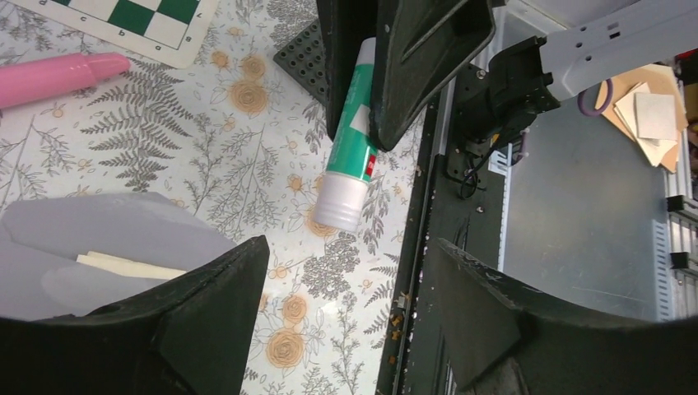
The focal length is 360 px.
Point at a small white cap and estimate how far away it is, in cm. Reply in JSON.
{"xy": [342, 192], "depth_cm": 14.2}
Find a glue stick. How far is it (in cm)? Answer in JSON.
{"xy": [352, 156], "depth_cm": 14.2}
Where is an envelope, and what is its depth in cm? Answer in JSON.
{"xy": [132, 226], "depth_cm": 34.8}
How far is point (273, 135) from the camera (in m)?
0.424
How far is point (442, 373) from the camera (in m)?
0.431
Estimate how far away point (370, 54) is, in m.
0.147
